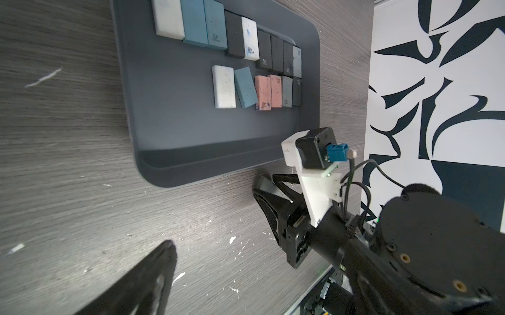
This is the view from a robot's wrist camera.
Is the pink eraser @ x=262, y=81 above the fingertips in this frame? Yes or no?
yes
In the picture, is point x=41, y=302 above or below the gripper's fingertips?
below
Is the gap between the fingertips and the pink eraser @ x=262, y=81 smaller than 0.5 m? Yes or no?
yes
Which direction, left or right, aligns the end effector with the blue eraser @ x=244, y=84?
left
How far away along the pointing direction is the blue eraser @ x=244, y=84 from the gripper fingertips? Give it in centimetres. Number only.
17.8
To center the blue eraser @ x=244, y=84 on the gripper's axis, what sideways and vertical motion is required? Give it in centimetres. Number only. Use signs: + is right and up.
(-1.6, 5.8)
